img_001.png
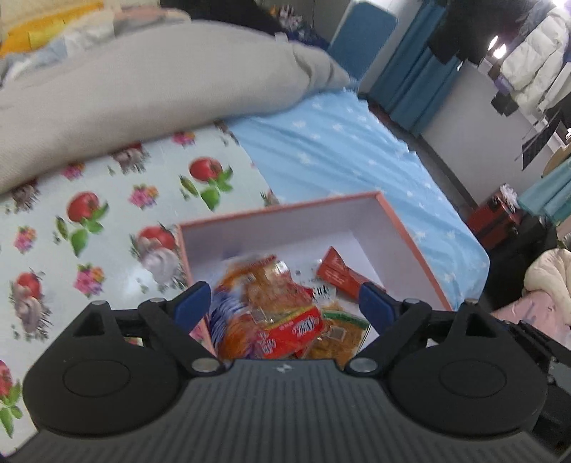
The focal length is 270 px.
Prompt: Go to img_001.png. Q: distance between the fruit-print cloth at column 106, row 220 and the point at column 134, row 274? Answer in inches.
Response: 4.4 inches

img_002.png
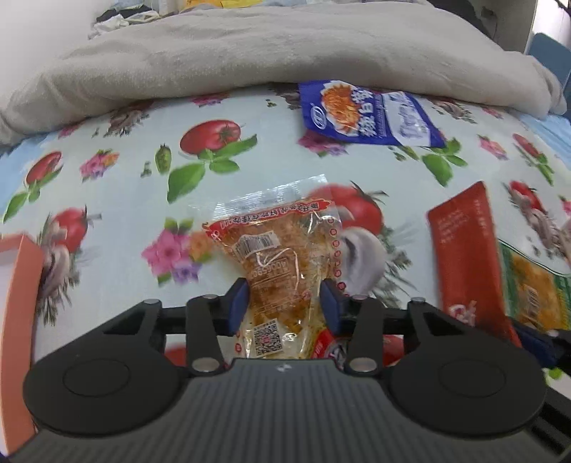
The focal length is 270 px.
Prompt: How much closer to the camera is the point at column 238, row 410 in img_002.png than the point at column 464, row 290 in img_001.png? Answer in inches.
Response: 19.2 inches

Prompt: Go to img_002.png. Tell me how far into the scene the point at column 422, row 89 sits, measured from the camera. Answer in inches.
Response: 14.0 inches

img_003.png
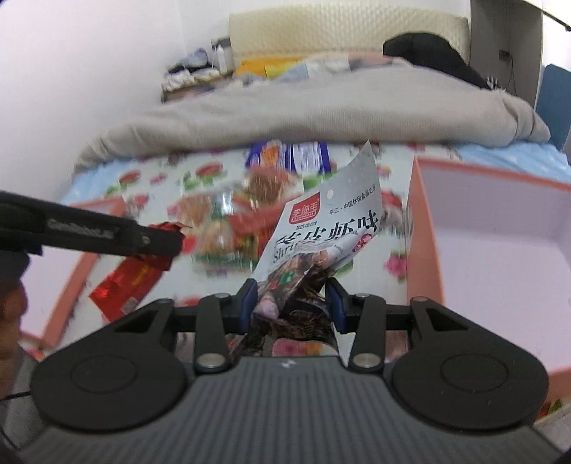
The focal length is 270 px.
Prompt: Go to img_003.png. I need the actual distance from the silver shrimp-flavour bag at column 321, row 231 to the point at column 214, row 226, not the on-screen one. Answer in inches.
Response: 10.8 inches

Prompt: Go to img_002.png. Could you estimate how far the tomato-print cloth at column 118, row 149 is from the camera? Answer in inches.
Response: 10.4 inches

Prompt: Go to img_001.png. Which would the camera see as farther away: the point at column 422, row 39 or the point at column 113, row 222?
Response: the point at column 422, row 39

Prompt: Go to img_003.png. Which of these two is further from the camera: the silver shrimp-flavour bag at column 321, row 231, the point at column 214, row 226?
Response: the point at column 214, row 226

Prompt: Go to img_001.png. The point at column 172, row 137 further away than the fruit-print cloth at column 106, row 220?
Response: yes

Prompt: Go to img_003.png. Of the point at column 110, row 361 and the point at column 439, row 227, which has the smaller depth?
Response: the point at column 110, row 361

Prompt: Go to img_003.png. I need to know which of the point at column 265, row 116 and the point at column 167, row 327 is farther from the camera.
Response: the point at column 265, row 116

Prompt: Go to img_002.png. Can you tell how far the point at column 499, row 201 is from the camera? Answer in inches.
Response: 8.7 inches

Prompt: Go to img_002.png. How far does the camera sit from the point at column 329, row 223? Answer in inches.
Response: 6.9 inches

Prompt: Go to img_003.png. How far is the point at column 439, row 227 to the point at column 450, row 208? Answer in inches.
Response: 1.5 inches

